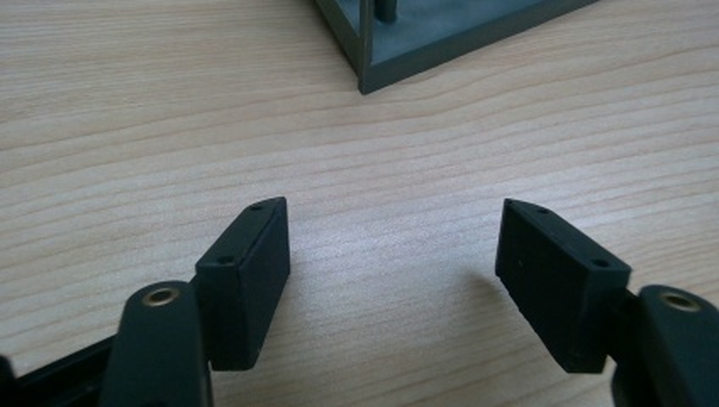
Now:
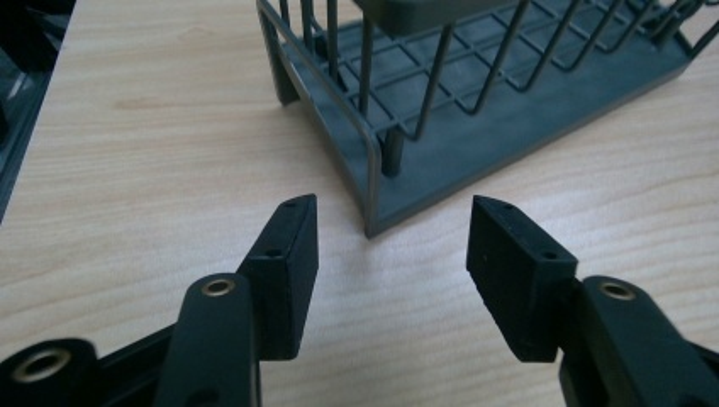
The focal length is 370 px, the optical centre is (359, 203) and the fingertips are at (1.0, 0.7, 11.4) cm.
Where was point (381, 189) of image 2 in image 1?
[375, 33]
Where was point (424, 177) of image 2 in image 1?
[424, 26]
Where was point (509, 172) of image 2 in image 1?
[515, 40]
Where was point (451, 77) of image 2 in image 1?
out of view
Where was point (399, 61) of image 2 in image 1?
out of view
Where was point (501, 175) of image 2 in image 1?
[505, 43]
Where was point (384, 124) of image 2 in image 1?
out of view
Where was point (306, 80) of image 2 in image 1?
out of view
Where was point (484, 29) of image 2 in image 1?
out of view
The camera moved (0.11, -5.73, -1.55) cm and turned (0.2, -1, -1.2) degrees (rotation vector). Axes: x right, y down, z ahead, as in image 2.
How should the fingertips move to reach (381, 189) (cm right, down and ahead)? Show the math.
Match in image 1: (375, 33)
Lens distortion: small
Corrected for the turn = (375, 33) rotated by (-0.2, 1, 1.2) degrees = (385, 35)
Disparity in y = 35 - 189 = -154 px
Pixels from centre = 35 - 203 = -168 px
Depth = (focal length * move down - pixels from centre * move ahead) / disparity = (370 * (-5.73) - (-168) * (-1.55)) / (-154) = (-2120.1 - 260.4) / (-154) = -2380.5 / (-154) = 15.5 cm
Right of the camera = (x - centre x) * depth / focal length = (381 - 359) * 15.5 / 370 = 0.9 cm
Down from the camera = (y - centre y) * depth / focal length = (189 - 203) * 15.5 / 370 = -0.6 cm
From the fingertips = (right, down, depth) - fingertips = (0.9, -0.6, 15.5) - (1.0, 0.7, 11.4) = (-0.1, -1.3, 4.1) cm
Between the fingers? no
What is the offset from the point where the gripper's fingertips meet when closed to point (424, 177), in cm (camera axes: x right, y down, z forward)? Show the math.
Match in image 1: (424, 26)
Lens distortion: small
Corrected for the turn = (424, 26) rotated by (-0.2, 1, 1.2) degrees = (434, 28)
Disparity in y = 28 - 177 = -149 px
Pixels from centre = 28 - 203 = -175 px
Depth = (focal length * move down - pixels from centre * move ahead) / disparity = (370 * (-5.73) - (-175) * (-1.55)) / (-149) = (-2120.1 - 271.25) / (-149) = -2391.35 / (-149) = 16.0 cm
Right of the camera = (x - centre x) * depth / focal length = (424 - 359) * 16.0 / 370 = 2.8 cm
Down from the camera = (y - centre y) * depth / focal length = (177 - 203) * 16.0 / 370 = -1.1 cm
From the fingertips = (right, down, depth) - fingertips = (2.8, -1.1, 16.0) - (1.0, 0.7, 11.4) = (1.8, -1.8, 4.6) cm
Between the fingers? no
